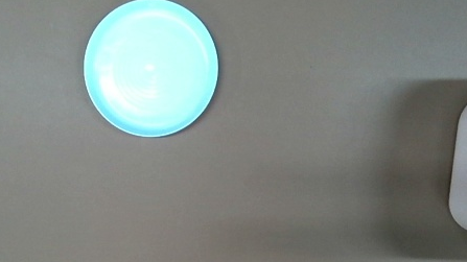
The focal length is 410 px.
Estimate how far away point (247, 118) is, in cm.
57.6
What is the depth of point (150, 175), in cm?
59.5
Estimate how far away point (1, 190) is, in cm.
61.0
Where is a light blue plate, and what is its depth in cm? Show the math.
Location: (149, 60)
Endpoints: (84, 67), (217, 67)
Size in the image = 217 - 84 = 133 px
Physical size: about 18.5 cm
Depth = focal length * physical size / size in the image = 410 * 18.5 / 133 = 57.0 cm
